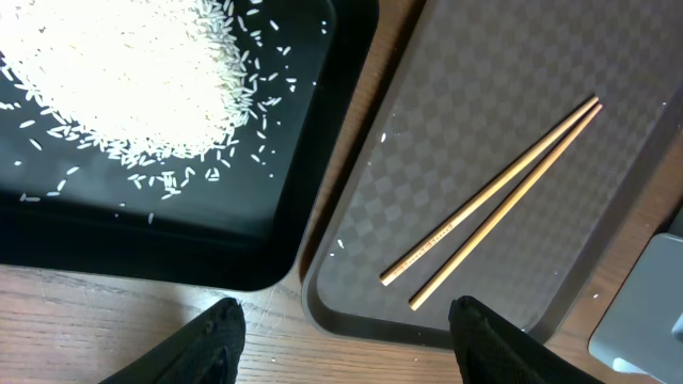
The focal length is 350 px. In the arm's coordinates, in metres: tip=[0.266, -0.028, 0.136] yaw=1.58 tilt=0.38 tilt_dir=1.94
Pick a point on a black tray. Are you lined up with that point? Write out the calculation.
Black tray: pixel (221, 244)
Going straight down, the gripper lands at: (264, 176)
Offset right in the picture ≈ -0.031 m
Offset up in the picture ≈ -0.045 m
Picture right, in the arm's axes = (cos(yaw), sin(yaw)) = (cos(1.58), sin(1.58)) = (-0.009, 1.000)
Picture up, in the arm's axes = (-sin(yaw), cos(yaw)) = (-1.000, -0.009)
Move = offset right × picture right + offset up × picture up = -0.031 × (-0.009, 1.000) + (-0.045) × (-1.000, -0.009) = (0.045, -0.031) m
Target = tip + move = (0.266, -0.028) + (0.045, -0.031) = (0.311, -0.059) m
Length of the move = √(0.045² + (-0.031)²) = 0.055 m
Lined up (within 0.02 m)? 0.055 ≥ 0.02, so no
